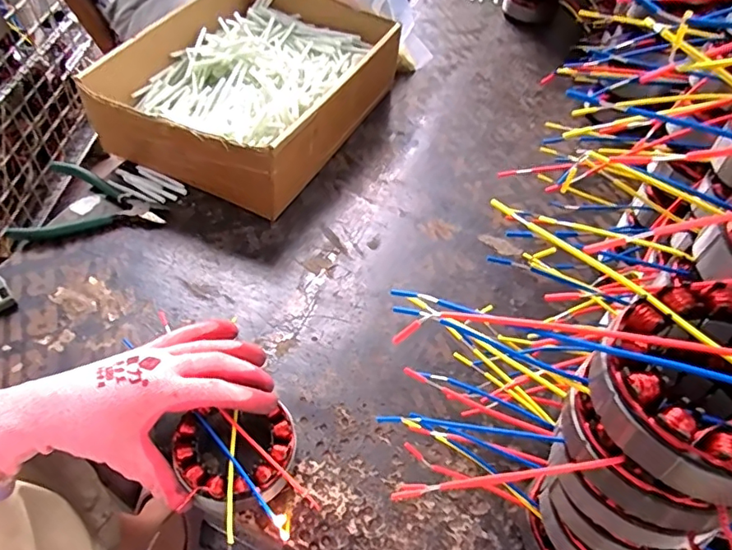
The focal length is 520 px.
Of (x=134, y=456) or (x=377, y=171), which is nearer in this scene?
(x=134, y=456)

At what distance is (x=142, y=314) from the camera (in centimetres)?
46.7

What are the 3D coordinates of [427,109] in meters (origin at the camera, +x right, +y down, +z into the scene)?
(0.079, -0.219, 0.719)

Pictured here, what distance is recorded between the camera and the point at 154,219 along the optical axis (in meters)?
0.534

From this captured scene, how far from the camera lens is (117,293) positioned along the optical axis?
481mm

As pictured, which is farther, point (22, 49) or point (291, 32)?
point (22, 49)

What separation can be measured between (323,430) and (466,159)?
15.53 inches

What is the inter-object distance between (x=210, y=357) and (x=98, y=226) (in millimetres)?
251

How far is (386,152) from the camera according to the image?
0.651 m

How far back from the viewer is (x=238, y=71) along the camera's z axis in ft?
2.034

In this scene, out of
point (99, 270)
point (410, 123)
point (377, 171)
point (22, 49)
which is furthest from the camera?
point (22, 49)

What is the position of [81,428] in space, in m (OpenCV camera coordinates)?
(-0.185, 0.100, 0.324)

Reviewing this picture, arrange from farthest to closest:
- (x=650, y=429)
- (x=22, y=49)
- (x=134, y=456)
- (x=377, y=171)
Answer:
(x=22, y=49)
(x=377, y=171)
(x=134, y=456)
(x=650, y=429)

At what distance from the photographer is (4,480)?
0.328 metres

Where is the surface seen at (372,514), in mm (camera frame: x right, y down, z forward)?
(4, 176, 371)

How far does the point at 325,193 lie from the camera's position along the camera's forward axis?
1.940 ft

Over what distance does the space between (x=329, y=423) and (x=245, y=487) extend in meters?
0.093

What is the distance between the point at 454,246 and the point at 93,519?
0.467 m

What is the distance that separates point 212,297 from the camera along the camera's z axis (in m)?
0.482

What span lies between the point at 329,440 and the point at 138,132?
37.7 centimetres

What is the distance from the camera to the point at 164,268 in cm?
50.4

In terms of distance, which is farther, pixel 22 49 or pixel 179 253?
pixel 22 49

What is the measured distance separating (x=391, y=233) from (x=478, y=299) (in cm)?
11.7
